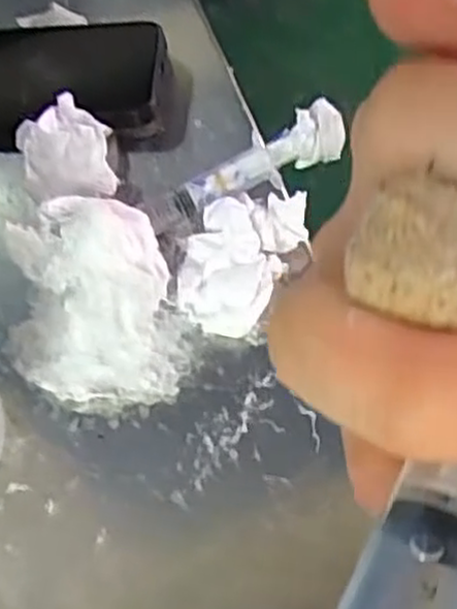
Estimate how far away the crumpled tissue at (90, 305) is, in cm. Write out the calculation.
Endpoints: (102, 197), (102, 414)
Actual size: about 9.7 cm
Size in pixels = 414 - 197 = 217 px
Focal length: about 760 px
Depth = focal length * actual size / size in pixels = 760 * 9.7 / 217 = 34.0 cm
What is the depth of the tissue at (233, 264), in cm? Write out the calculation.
Endpoints: (297, 191), (210, 334)
Actual size: about 8.1 cm
Size in pixels = sqrt((297 - 210)^2 + (334 - 191)^2) = 167 px
Depth = focal length * actual size / size in pixels = 760 * 8.1 / 167 = 36.9 cm
